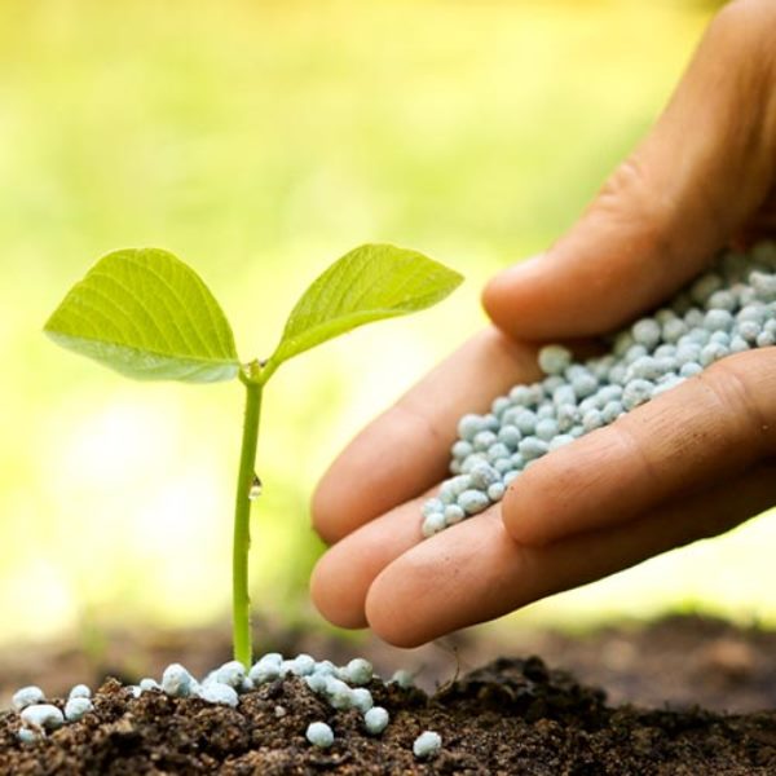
Input: Can I get the width of the plant stem (cm)?
Output: 0.3 centimeters
Input: The young plant sprout width?
(a) 40.9 centimeters
(b) 23.1 centimeters
(c) 13.0 centimeters
(d) 7.4 centimeters
Output: (d)
Input: How wide is the green leaf near x=148, y=318 from the gripper's point of view (cm)?
Output: 2.3 centimeters
Input: So how long's the plant stem?
(a) 15.4 centimeters
(b) 5.2 centimeters
(c) 10.7 centimeters
(d) 7.5 centimeters
Output: (b)
